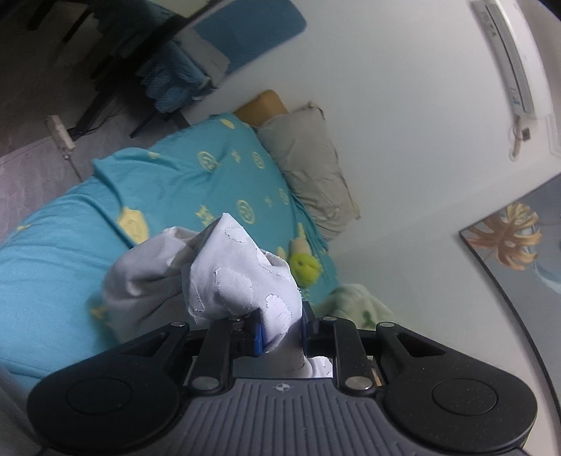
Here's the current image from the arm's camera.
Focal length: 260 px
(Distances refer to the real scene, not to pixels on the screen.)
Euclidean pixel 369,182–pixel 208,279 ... 1.462 meters.
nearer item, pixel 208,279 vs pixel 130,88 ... Pixel 208,279.
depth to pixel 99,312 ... 0.254 meters.
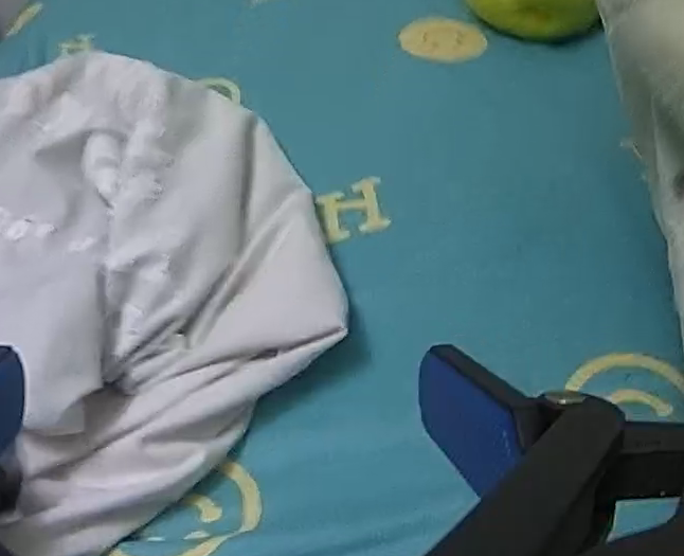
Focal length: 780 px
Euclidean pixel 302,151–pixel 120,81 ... 0.138 meters.
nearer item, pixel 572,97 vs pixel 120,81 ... Pixel 120,81.
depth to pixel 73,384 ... 0.318 meters.
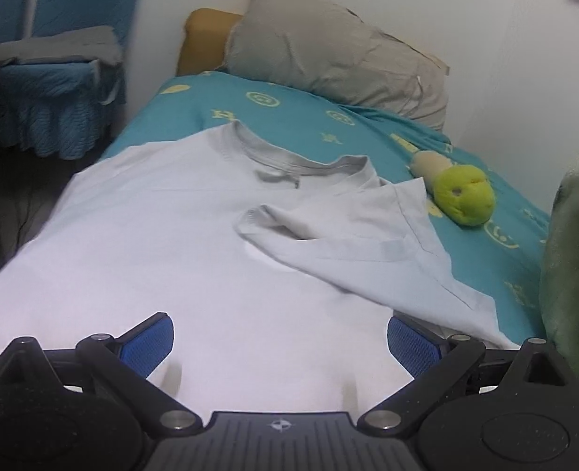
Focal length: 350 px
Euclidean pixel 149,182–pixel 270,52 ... 0.681 meters.
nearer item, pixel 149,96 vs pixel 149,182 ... Pixel 149,182.
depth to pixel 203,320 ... 0.228 meters.
